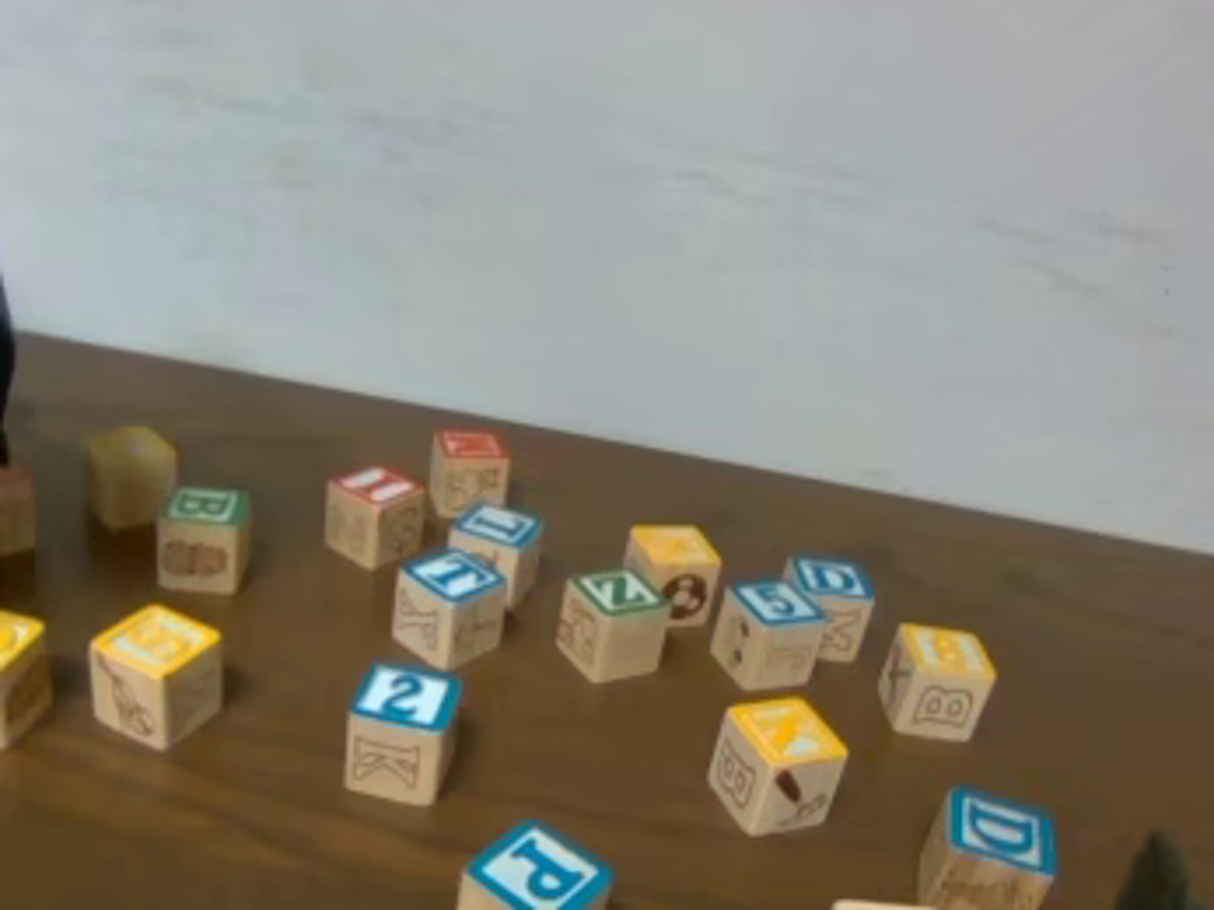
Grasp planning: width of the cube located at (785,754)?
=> 41 mm
